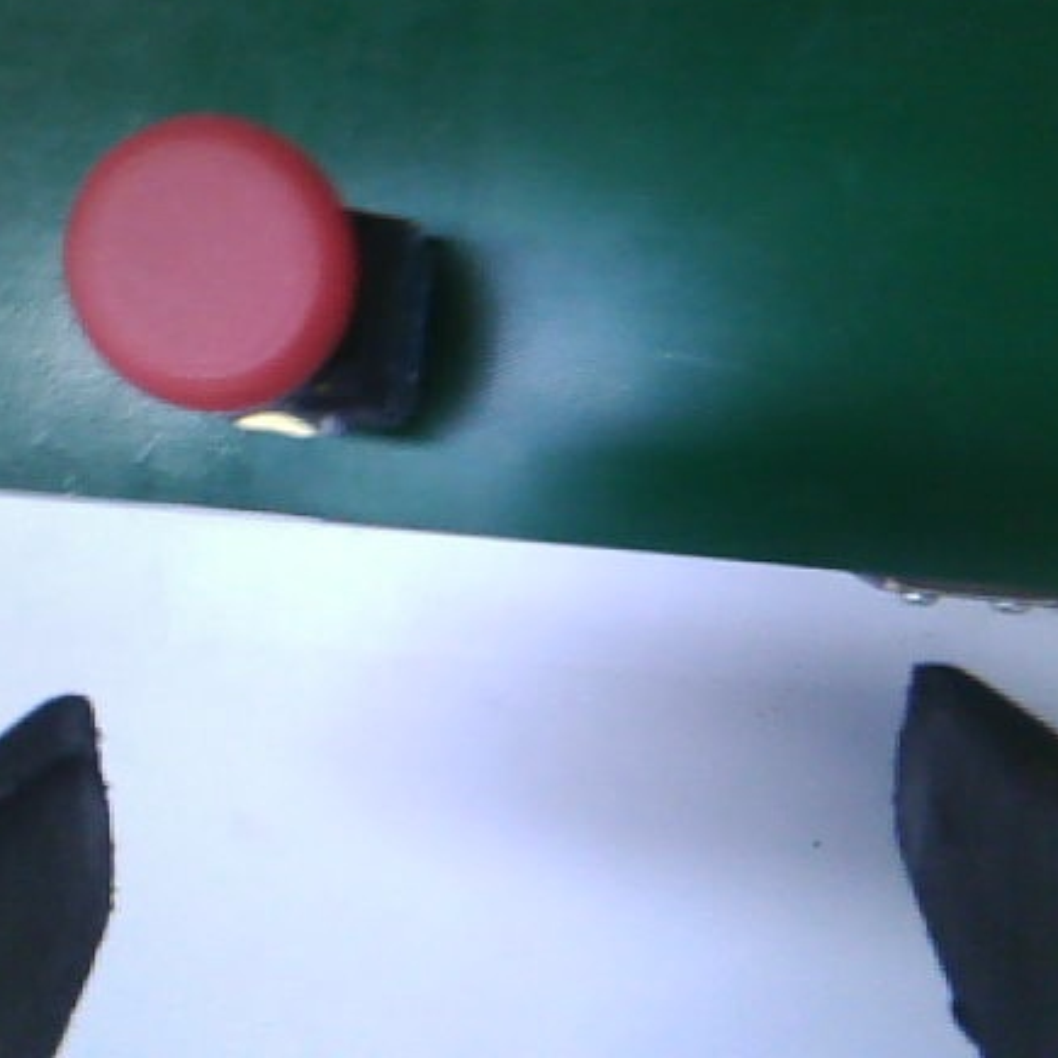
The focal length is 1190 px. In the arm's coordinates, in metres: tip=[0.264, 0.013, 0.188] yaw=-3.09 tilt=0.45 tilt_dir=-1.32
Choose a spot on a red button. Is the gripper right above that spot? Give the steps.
Red button: pixel (210, 237)
Spot straight below the gripper: (587, 635)
Offset right in the image ≈ -0.039 m
Offset up in the image ≈ 0.061 m
Image right, in the arm's axes = (cos(yaw), sin(yaw)) = (cos(-3.09), sin(-3.09)) = (-0.999, -0.052)
Image up, in the arm's axes = (-sin(yaw), cos(yaw)) = (0.052, -0.999)
Move = offset right * image right + offset up * image up = -0.039 * (-0.999, -0.052) + 0.061 * (0.052, -0.999) = (0.042, -0.059) m
Target = tip + move = (0.264, 0.013) + (0.042, -0.059) = (0.306, -0.046) m
Length of the move = sqrt(0.042^2 + (-0.059)^2) = 0.072 m
Lined up (within 0.02 m)? 0.072 >= 0.02, so no
